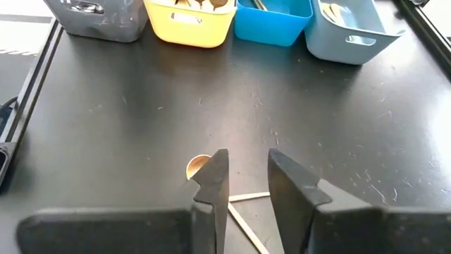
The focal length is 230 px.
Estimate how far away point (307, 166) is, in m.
0.304
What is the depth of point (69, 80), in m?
0.325
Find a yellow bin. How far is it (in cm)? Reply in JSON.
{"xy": [185, 25], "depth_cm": 34.6}
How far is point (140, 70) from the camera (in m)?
0.351
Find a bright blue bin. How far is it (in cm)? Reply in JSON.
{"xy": [273, 27], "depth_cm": 38.1}
